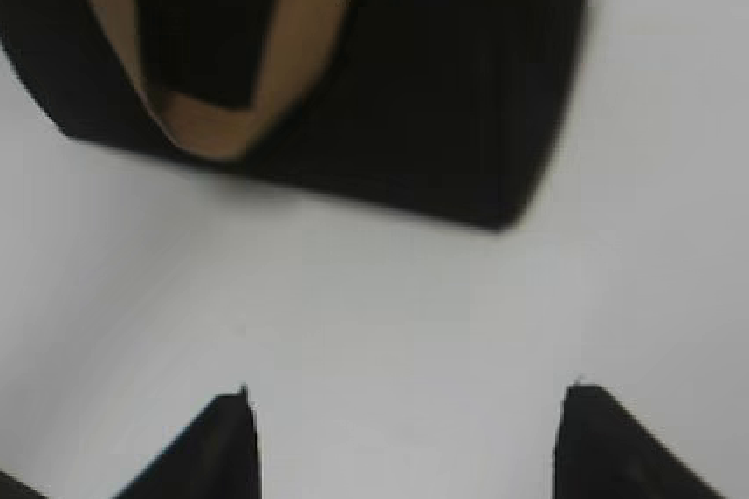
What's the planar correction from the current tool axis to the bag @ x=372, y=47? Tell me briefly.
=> 0.9 cm to the left and 1.9 cm up should do it.
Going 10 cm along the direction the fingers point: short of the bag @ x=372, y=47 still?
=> Yes
